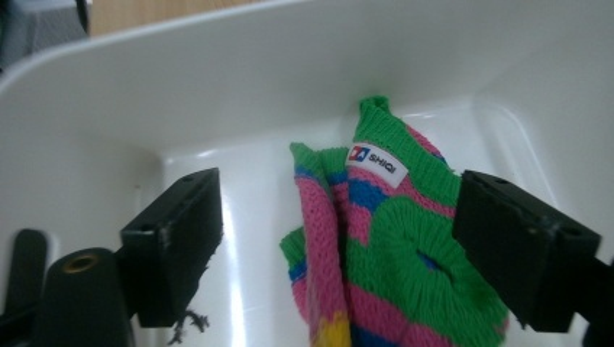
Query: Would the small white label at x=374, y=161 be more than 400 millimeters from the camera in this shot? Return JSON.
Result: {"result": false}
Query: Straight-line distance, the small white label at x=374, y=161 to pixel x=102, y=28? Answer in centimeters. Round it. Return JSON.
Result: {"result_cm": 24}
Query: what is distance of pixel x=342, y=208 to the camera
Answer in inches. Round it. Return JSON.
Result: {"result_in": 6}
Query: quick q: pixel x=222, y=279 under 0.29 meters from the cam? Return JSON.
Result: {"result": true}
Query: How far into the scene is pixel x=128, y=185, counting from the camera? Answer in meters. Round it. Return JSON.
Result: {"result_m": 0.19}
